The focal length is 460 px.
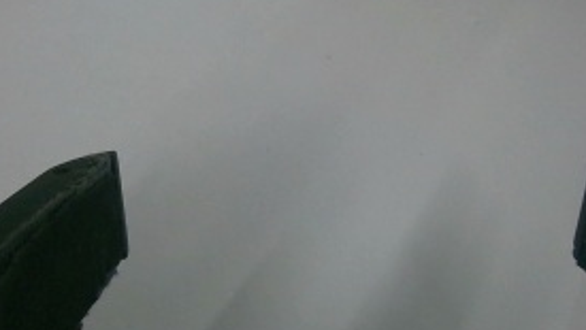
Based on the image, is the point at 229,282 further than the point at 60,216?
Yes

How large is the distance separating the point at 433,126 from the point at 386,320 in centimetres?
7.6

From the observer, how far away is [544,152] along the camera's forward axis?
0.170 meters

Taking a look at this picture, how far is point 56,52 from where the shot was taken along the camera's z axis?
0.618ft

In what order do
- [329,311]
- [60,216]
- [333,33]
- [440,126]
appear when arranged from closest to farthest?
[60,216]
[329,311]
[440,126]
[333,33]

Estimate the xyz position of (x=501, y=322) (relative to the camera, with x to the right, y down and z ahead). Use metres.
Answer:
(0.062, 0.047, 0.138)

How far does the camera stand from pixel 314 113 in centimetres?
17.6

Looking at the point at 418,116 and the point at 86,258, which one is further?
the point at 418,116

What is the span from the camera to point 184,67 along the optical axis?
0.612ft

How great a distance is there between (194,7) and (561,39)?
16.7 cm

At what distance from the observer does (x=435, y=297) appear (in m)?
0.141

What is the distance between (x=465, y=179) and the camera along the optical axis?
163 mm

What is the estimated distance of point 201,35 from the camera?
0.197 m

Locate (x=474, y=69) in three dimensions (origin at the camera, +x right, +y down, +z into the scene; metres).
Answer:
(0.077, -0.041, 0.192)

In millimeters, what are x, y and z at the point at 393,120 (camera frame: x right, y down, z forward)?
(39, -17, 176)

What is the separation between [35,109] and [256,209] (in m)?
0.093

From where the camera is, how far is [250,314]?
0.137 metres

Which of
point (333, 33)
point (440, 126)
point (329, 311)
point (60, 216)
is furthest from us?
point (333, 33)

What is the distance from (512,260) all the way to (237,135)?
10.2 cm

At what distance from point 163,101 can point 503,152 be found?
0.426 ft

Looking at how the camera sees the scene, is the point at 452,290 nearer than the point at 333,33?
Yes

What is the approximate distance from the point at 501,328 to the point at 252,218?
0.083 meters

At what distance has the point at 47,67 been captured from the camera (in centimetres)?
18.4
